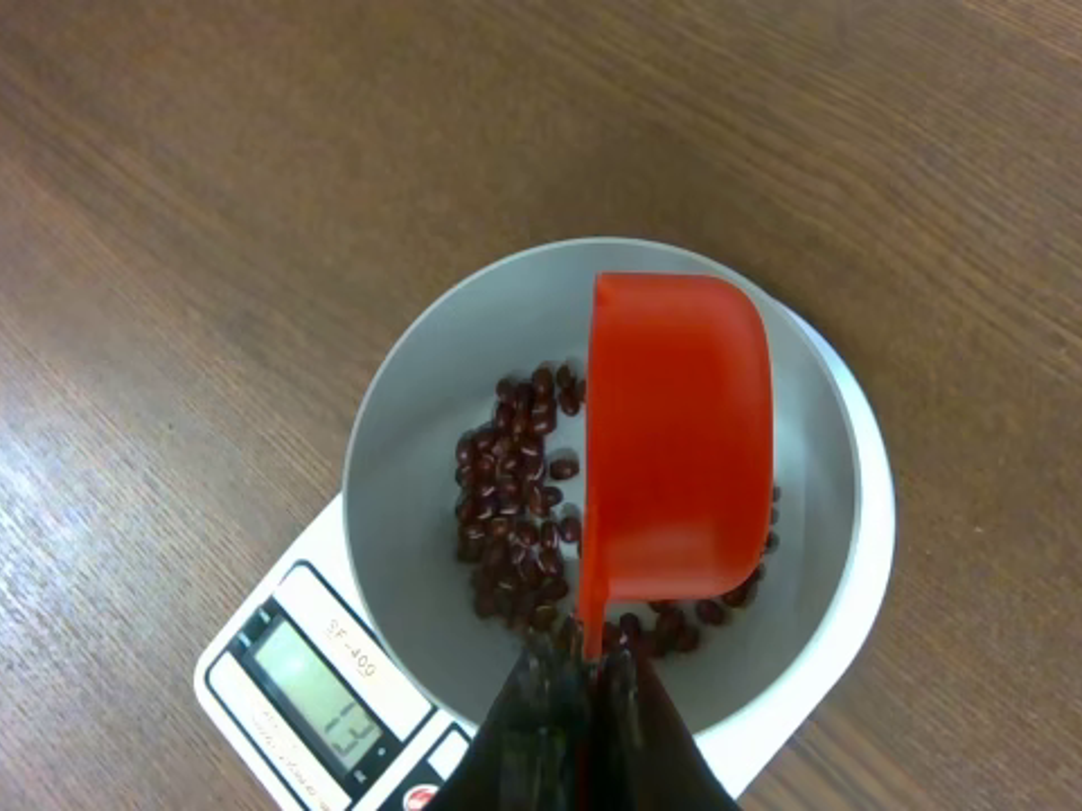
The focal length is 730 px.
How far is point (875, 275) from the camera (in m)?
0.258
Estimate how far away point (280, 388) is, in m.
0.281
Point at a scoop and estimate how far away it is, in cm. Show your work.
Location: (679, 372)
Endpoints: (672, 597), (686, 275)
Apparent size = sqrt((686 - 672)**2 + (597 - 275)**2) = 322 px
True size ~ 4.8 cm
Depth = focal length * true size / apparent size = 730 * 4.8 / 322 = 10.9 cm
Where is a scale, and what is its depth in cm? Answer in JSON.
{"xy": [343, 740], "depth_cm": 22.7}
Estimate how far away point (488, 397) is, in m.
0.210
